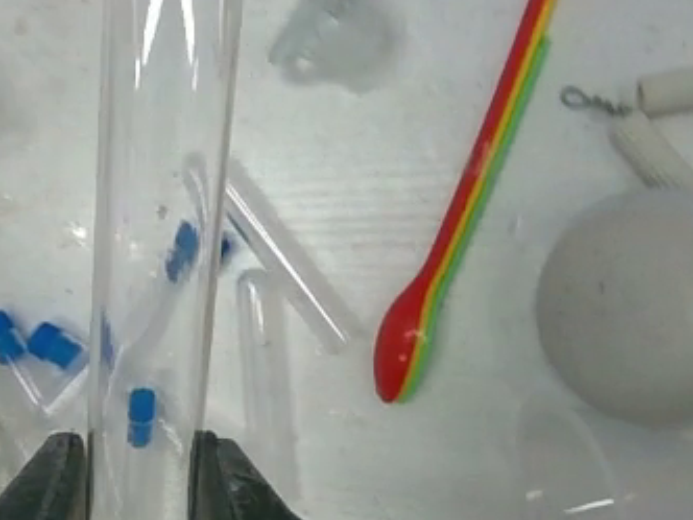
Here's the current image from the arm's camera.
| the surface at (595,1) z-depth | 0.30 m |
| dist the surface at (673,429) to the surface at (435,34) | 0.14 m |
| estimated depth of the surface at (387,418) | 0.29 m |
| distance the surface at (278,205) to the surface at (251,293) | 0.03 m |
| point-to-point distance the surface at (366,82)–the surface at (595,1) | 0.07 m |
